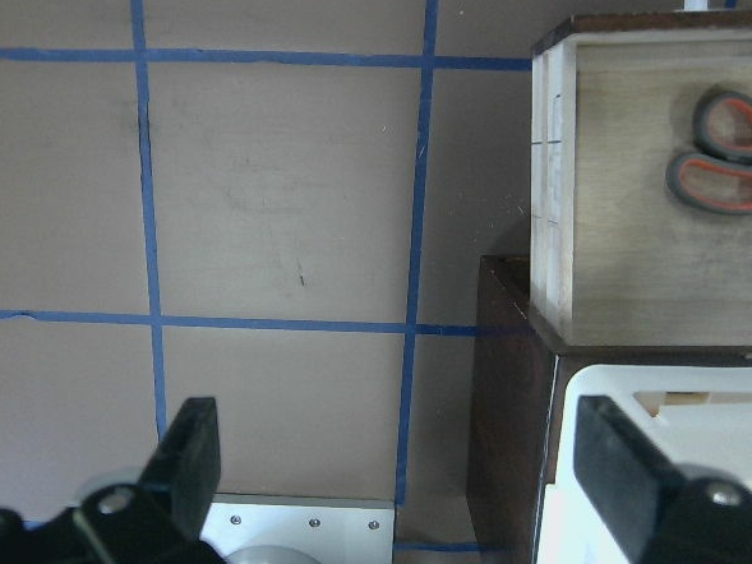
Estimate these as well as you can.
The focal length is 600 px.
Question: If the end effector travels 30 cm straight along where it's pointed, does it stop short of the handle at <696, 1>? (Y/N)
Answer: N

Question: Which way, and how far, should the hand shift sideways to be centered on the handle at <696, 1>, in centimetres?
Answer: right by 18.3 cm

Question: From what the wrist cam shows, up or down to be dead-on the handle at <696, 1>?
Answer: up

